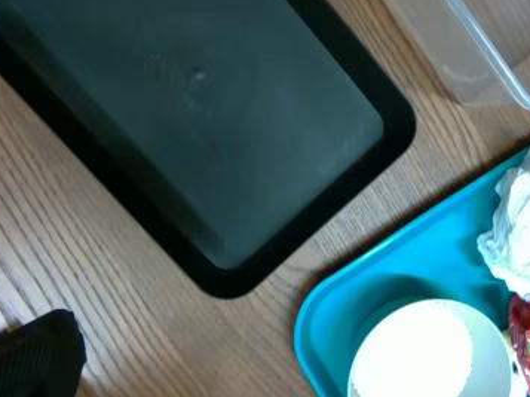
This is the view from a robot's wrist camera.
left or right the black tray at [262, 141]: Left.
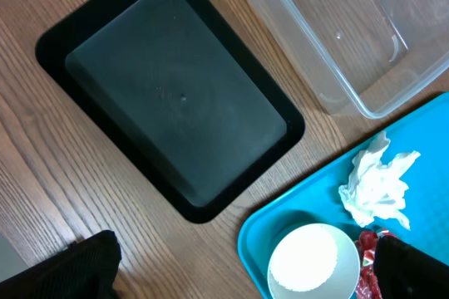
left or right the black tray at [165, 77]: Left.
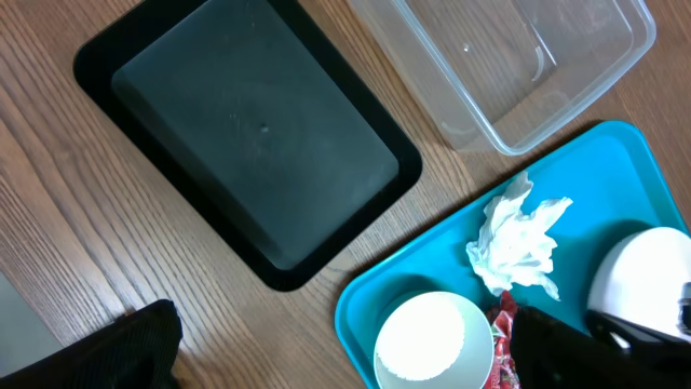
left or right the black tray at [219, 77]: Left.
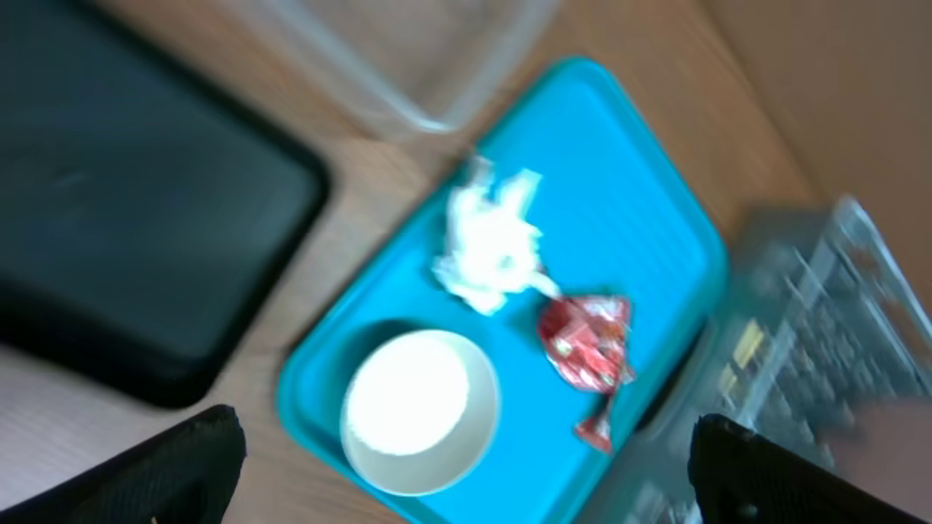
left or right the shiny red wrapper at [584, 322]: Right.
